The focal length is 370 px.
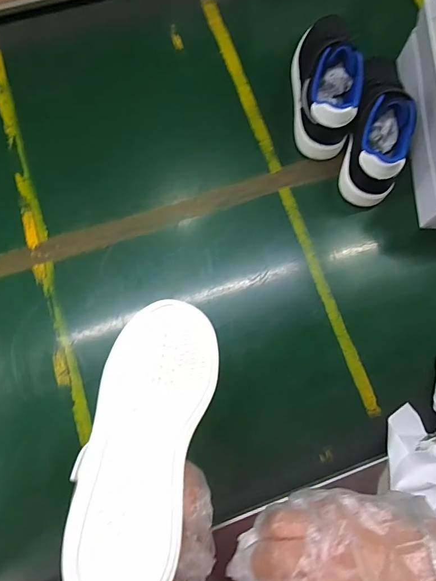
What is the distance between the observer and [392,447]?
432 mm

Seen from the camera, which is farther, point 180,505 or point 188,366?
point 188,366

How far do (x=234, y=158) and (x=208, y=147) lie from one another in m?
0.050

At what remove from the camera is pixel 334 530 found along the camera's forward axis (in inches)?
8.81

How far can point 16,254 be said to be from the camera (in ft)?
1.668

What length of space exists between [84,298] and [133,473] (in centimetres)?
30.3

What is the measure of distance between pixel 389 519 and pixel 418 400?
0.903 ft

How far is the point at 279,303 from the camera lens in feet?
1.646

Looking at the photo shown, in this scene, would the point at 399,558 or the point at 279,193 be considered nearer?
the point at 399,558

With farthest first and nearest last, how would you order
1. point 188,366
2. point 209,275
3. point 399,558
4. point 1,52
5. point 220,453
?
point 1,52 → point 209,275 → point 220,453 → point 188,366 → point 399,558

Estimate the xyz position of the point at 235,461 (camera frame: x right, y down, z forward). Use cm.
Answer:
(2.1, 20.8, 45.0)

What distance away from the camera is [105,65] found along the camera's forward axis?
61.3 cm

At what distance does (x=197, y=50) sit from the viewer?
2.027ft

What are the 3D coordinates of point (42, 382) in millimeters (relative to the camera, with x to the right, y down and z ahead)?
(-220, 116, 467)

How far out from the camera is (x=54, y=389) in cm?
46.4

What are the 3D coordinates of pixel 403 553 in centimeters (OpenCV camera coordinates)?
(10.9, 15.3, 21.5)

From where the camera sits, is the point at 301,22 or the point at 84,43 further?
the point at 301,22

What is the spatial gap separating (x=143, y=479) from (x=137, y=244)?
0.335 meters

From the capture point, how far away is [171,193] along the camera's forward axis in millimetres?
641

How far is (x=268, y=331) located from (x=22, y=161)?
0.425 metres

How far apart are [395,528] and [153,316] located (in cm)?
22.2

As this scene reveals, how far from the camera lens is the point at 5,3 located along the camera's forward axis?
594 mm

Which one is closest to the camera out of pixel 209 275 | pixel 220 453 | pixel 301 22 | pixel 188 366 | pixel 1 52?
pixel 188 366
